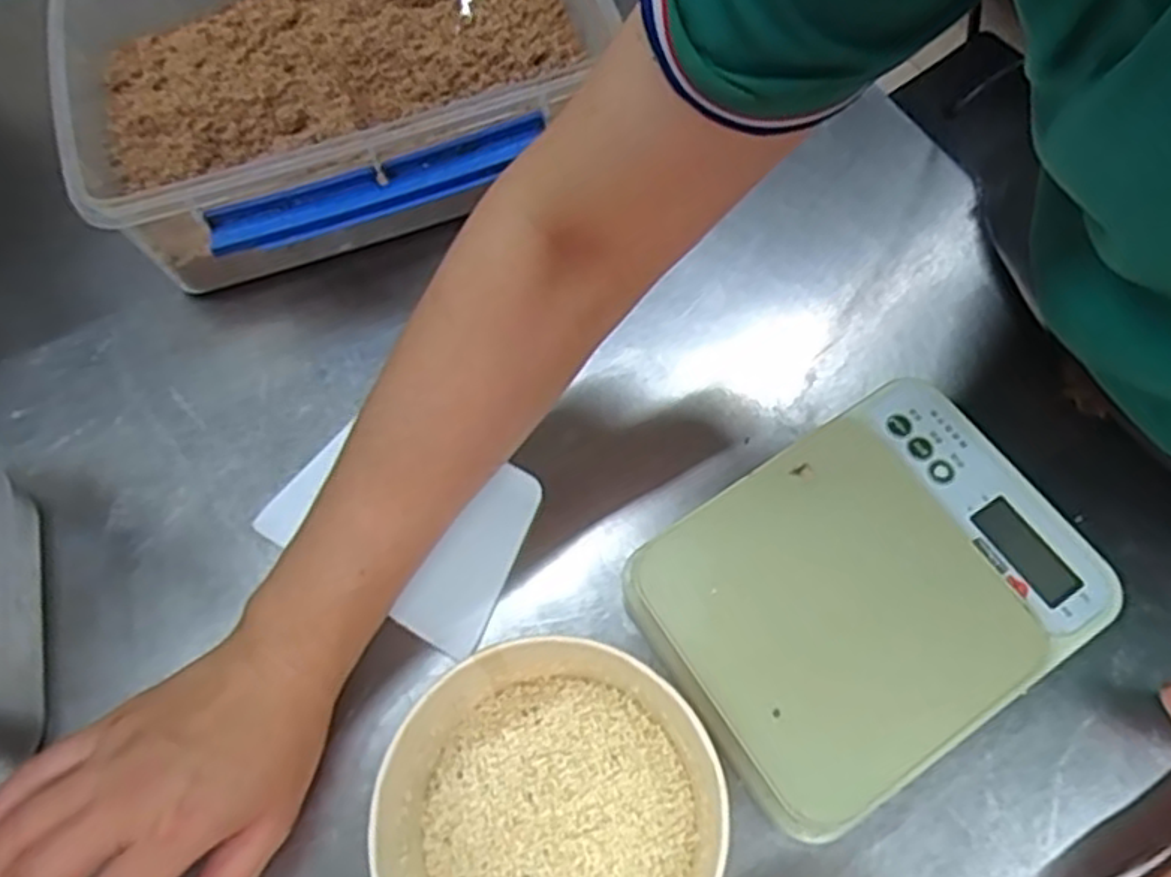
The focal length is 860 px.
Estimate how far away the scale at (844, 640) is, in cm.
40.0
